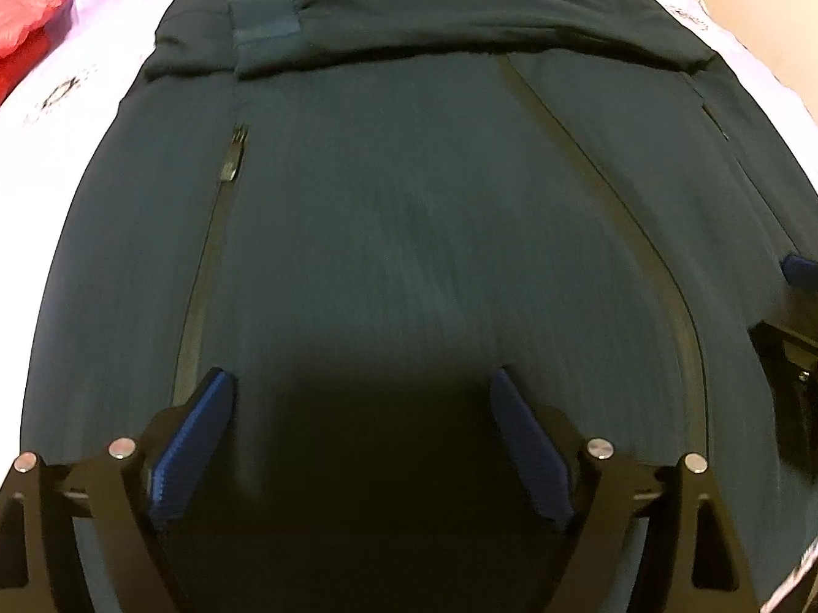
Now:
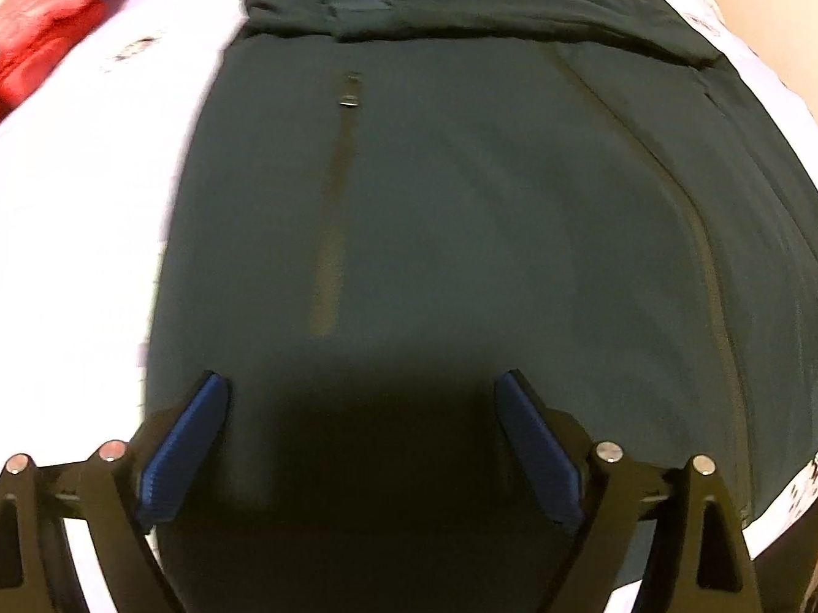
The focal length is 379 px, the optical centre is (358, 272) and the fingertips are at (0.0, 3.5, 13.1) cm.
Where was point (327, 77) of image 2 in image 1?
[218, 128]
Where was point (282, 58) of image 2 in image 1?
[178, 106]
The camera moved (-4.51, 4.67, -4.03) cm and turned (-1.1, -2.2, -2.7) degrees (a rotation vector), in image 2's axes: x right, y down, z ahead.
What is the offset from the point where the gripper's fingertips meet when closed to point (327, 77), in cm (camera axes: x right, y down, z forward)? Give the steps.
In image 1: (218, 128)
Lens distortion: too large to triangulate
Depth by eye ~ 21.2 cm
Right of the camera ~ -2.0 cm
Down from the camera ~ -12.1 cm
Offset = (right, down, depth) - fingertips = (-2.0, -12.1, 21.2) - (0.0, 3.5, 13.1) = (-2.0, -15.6, 8.1) cm
Between the fingers? no
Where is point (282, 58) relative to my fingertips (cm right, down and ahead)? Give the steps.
In image 1: (178, 106)
Lens distortion: too large to triangulate
Depth by eye ~ 23.2 cm
Right of the camera ~ -5.4 cm
Down from the camera ~ -15.0 cm
Offset = (right, down, depth) - fingertips = (-5.4, -15.0, 23.2) - (0.0, 3.5, 13.1) = (-5.4, -18.5, 10.1) cm
Between the fingers? no
